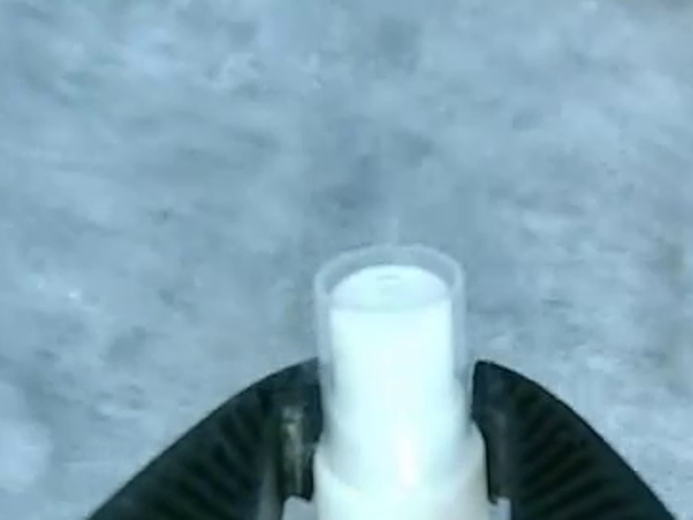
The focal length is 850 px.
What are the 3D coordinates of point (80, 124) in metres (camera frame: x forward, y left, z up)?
(0.125, 0.038, 0.019)

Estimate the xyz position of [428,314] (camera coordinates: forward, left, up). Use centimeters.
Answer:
(11.1, -1.1, -0.7)

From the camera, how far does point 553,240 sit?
0.419 feet

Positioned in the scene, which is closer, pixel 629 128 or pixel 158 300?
pixel 629 128

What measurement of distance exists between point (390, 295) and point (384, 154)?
2.2 cm

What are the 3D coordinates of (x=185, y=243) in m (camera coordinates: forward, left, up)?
(0.134, 0.025, 0.003)

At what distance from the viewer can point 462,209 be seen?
0.414 feet

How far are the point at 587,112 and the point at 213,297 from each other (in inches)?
2.54

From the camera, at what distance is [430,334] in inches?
4.41

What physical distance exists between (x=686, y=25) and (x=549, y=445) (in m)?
0.06

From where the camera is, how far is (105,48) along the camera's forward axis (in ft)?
0.39

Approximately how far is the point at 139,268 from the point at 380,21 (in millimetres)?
55

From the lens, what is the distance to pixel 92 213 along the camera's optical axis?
132 mm

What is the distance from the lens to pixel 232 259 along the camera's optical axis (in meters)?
0.13

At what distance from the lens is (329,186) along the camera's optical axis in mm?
126

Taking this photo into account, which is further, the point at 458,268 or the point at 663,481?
the point at 663,481

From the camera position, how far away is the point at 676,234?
0.411 feet

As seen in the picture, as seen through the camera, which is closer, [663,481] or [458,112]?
[458,112]

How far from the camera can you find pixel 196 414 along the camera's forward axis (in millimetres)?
151

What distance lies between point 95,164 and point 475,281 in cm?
5.9
